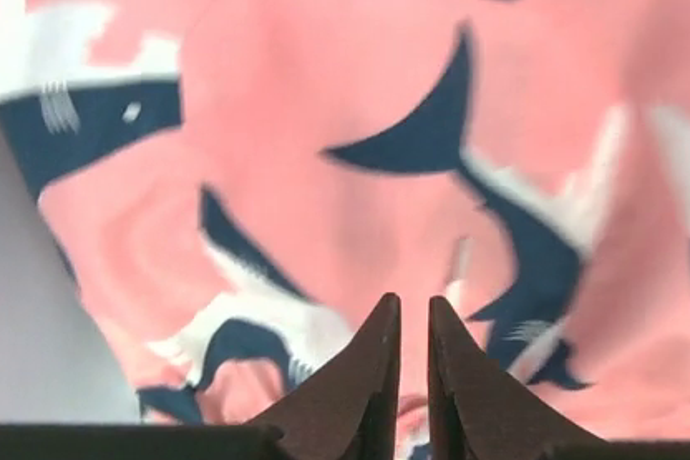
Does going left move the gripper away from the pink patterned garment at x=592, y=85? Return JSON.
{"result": true}

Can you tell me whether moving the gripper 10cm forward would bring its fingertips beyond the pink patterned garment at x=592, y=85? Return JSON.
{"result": true}

